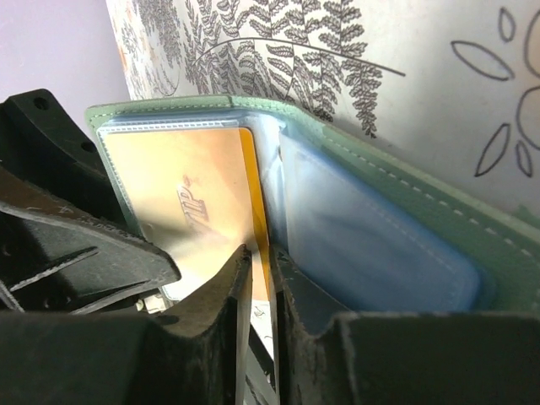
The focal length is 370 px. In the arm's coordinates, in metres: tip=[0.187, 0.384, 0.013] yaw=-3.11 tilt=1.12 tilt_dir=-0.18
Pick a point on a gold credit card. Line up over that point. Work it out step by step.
Gold credit card: at (180, 195)
Spot straight below the gripper: (260, 251)
Offset right in the picture ≈ -0.023 m
Offset up in the picture ≈ 0.022 m
Picture right, in the arm's axes = (cos(yaw), sin(yaw)) = (cos(-3.11), sin(-3.11)) = (-1.000, -0.032)
Picture up, in the arm's axes = (-sin(yaw), cos(yaw)) = (0.032, -1.000)
Move = offset right × picture right + offset up × picture up = -0.023 × (-1.000, -0.032) + 0.022 × (0.032, -1.000) = (0.024, -0.021) m
Target = tip + move = (0.187, 0.384) + (0.024, -0.021) = (0.211, 0.363) m
Length of the move = √(0.024² + (-0.021)²) = 0.032 m
Lined up before the move (within 0.02 m)? 0.032 ≥ 0.02, so no
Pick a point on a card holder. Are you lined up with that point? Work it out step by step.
Card holder: at (442, 229)
Spot straight below the gripper: (260, 251)
Offset right in the picture ≈ 0.063 m
Offset up in the picture ≈ 0.060 m
Picture right, in the arm's axes = (cos(yaw), sin(yaw)) = (cos(-3.11), sin(-3.11)) = (-1.000, -0.032)
Picture up, in the arm's axes = (-sin(yaw), cos(yaw)) = (0.032, -1.000)
Move = offset right × picture right + offset up × picture up = 0.063 × (-1.000, -0.032) + 0.060 × (0.032, -1.000) = (-0.061, -0.062) m
Target = tip + move = (0.187, 0.384) + (-0.061, -0.062) = (0.126, 0.322) m
Length of the move = √((-0.061)² + (-0.062)²) = 0.087 m
Lined up (within 0.02 m)? 0.087 ≥ 0.02, so no
